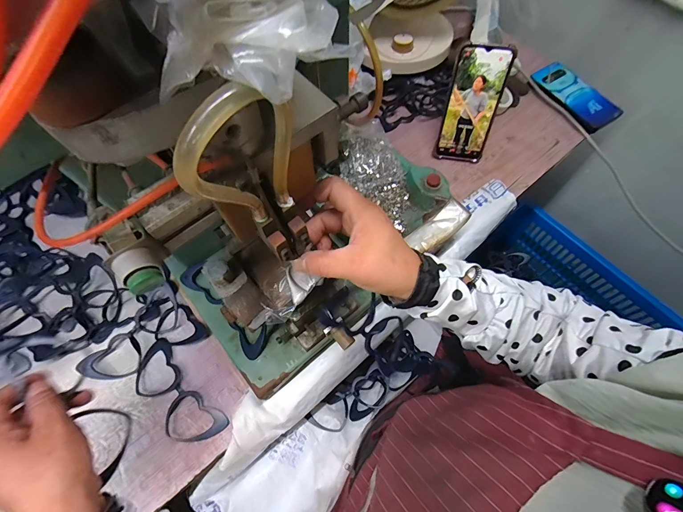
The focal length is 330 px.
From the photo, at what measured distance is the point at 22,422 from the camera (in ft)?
0.845

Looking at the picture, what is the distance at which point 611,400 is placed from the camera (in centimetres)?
22.2

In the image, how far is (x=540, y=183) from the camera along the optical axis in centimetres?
109.8

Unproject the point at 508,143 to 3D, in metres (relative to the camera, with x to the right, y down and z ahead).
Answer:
(0.296, -0.200, 0.586)

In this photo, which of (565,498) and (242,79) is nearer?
(242,79)

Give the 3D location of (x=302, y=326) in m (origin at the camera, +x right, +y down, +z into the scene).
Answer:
(-0.044, 0.079, 0.370)

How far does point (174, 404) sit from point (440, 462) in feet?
1.098

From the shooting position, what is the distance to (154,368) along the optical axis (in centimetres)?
44.2

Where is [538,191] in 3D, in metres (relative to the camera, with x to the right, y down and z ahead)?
(0.672, -0.221, 1.126)

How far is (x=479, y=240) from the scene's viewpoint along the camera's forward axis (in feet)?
1.708

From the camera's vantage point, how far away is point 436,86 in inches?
24.74

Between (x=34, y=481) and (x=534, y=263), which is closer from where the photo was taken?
(x=34, y=481)

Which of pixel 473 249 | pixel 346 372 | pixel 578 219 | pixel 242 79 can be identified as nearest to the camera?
pixel 242 79

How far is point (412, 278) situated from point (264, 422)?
0.941 feet

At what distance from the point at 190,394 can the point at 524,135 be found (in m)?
0.676

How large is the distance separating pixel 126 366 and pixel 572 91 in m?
0.863

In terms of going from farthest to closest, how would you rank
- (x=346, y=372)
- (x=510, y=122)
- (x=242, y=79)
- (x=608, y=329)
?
(x=510, y=122) → (x=346, y=372) → (x=608, y=329) → (x=242, y=79)

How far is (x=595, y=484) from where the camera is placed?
0.196 meters

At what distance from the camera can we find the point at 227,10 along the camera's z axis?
3.93 inches

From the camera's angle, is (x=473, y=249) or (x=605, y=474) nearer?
(x=605, y=474)

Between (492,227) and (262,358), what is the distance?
0.397 m

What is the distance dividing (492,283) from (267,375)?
27.4 centimetres

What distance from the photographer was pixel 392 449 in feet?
0.975
